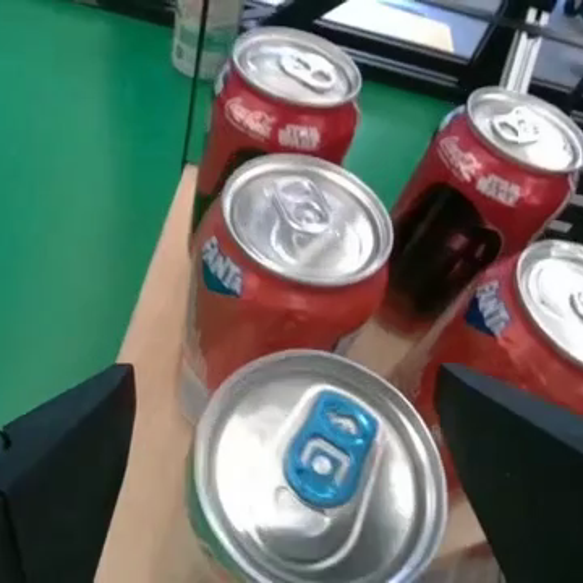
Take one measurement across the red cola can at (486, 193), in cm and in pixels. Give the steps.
Actual span ≈ 12.9 cm
Edges: (403, 331), (542, 101)
Span in the image = sqrt((542 - 403)^2 + (331 - 101)^2) = 269 px
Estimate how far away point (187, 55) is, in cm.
46.8
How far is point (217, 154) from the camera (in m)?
0.230
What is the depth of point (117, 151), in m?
0.415
